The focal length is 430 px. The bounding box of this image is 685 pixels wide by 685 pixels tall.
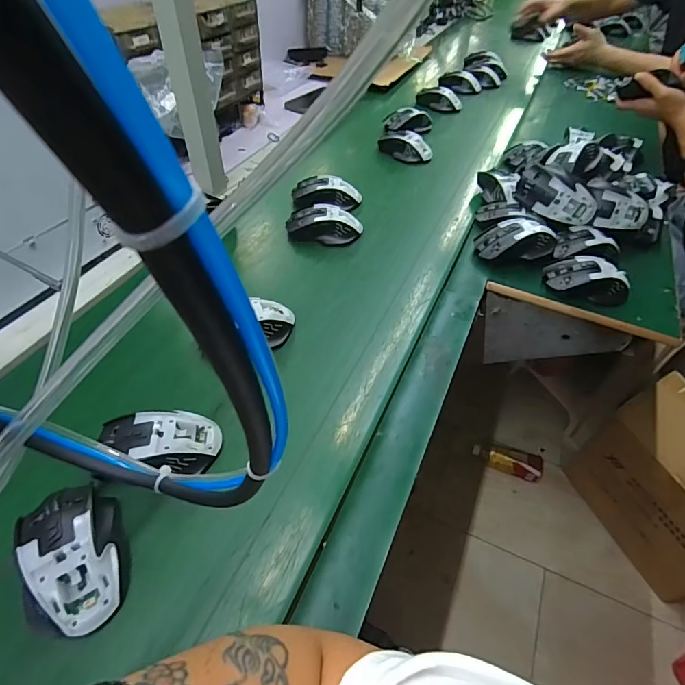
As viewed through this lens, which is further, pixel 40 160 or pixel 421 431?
pixel 40 160

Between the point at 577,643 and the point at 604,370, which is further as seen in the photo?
the point at 604,370

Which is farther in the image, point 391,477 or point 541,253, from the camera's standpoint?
point 541,253

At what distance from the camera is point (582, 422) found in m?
1.25

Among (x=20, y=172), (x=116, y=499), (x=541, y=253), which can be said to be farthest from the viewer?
(x=541, y=253)

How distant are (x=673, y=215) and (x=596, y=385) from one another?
0.47 meters

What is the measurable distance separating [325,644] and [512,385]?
123.7 centimetres

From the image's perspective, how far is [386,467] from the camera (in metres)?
0.41

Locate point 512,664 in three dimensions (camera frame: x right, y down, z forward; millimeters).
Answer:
(363, 689, 919)

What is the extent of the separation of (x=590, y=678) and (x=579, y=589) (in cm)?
17.8

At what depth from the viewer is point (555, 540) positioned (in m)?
1.11

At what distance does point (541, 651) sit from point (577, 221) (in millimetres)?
919

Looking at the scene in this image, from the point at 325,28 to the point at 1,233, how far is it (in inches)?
46.06

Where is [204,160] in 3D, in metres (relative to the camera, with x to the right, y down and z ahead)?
(-0.221, -0.291, 0.688)

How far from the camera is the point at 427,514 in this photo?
1130mm

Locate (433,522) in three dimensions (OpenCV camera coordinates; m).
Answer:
(0.238, 0.468, 1.118)

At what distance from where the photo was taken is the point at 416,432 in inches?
17.25

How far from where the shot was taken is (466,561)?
3.474 feet

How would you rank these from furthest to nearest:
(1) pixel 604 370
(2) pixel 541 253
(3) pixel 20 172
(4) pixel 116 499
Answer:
(1) pixel 604 370 → (2) pixel 541 253 → (3) pixel 20 172 → (4) pixel 116 499

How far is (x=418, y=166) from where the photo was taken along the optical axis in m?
0.88

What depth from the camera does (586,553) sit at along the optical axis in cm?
108.7

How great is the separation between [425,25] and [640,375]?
1415 millimetres

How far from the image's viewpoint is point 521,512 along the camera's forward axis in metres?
1.15
